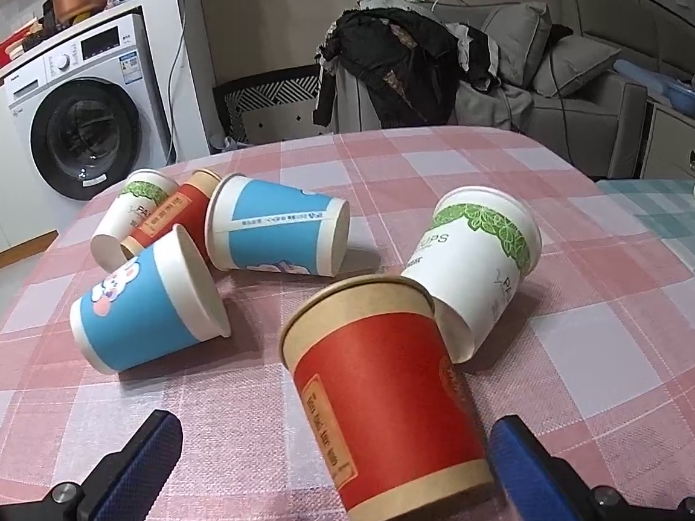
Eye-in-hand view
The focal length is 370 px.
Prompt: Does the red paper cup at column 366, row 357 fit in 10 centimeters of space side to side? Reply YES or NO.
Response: YES

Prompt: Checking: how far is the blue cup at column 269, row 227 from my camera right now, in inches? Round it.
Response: 9 inches

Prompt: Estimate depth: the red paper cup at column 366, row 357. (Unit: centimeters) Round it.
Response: 13 centimeters

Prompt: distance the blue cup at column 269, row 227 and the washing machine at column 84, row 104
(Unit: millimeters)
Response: 1433 millimeters

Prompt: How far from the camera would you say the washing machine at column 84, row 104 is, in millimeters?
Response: 1034 millimeters

